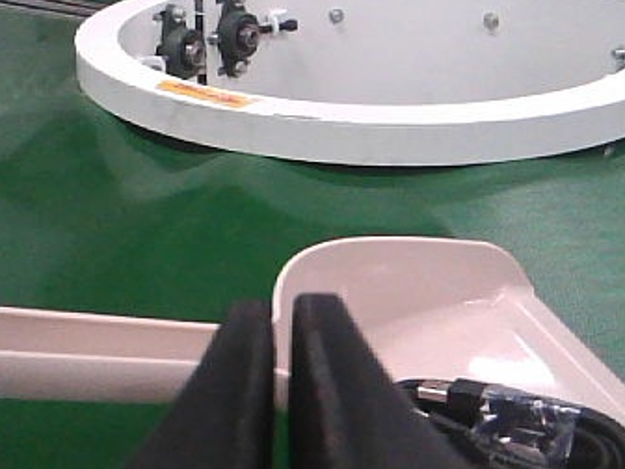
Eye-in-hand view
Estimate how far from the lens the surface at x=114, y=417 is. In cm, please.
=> 39.4
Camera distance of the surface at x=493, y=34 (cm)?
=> 113.7
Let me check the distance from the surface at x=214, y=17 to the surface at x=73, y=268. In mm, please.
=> 605
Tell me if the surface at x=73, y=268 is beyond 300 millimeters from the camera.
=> Yes.
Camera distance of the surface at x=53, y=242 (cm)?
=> 53.7
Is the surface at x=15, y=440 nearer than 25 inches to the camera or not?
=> Yes.
